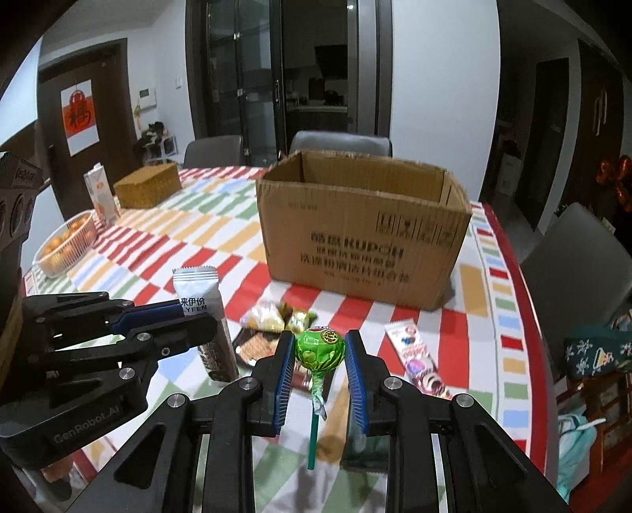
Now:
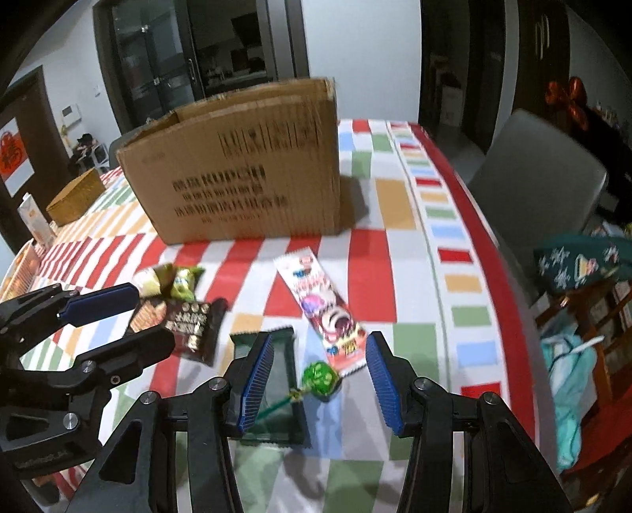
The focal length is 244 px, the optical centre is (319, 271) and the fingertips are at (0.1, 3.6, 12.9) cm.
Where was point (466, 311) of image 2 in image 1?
[513, 386]
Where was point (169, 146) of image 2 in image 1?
[326, 203]
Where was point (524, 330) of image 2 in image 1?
[548, 405]
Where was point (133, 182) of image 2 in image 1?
[265, 216]
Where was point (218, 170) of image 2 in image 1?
[363, 239]
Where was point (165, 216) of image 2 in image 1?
[287, 256]
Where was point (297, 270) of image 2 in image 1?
[404, 337]
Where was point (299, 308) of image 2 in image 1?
[403, 368]
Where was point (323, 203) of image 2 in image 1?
[434, 287]
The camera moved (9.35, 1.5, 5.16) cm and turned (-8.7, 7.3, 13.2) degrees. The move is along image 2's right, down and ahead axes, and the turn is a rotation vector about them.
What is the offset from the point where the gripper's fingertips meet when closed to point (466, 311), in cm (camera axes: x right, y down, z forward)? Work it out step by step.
In image 1: (513, 386)
Lens distortion: too large to triangulate
Estimated depth ≈ 19.1 cm
Right of the camera ≈ 13.4 cm
Down from the camera ≈ 3.6 cm
Offset = (right, down, depth) - fingertips = (13.4, 3.6, 19.1) - (0.1, 3.6, 12.9) = (13.3, 0.0, 6.2) cm
Between the fingers? no
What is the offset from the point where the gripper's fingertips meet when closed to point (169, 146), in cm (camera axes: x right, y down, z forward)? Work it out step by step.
In image 1: (326, 203)
Lens distortion: too large to triangulate
Estimated depth ≈ 17.0 cm
Right of the camera ≈ -13.7 cm
Down from the camera ≈ -11.5 cm
Offset = (right, down, depth) - fingertips = (-13.7, -11.5, 17.0) - (0.1, 3.6, 12.9) = (-13.8, -15.1, 4.1) cm
Between the fingers? no
